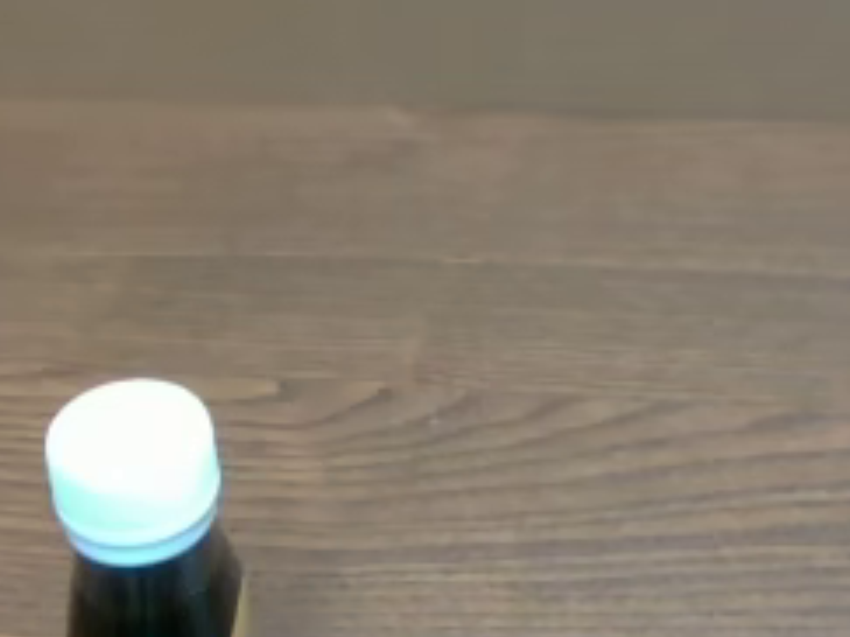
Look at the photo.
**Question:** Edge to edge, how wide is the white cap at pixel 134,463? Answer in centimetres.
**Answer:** 2.8

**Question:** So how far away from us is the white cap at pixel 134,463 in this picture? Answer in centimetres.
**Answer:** 19.6

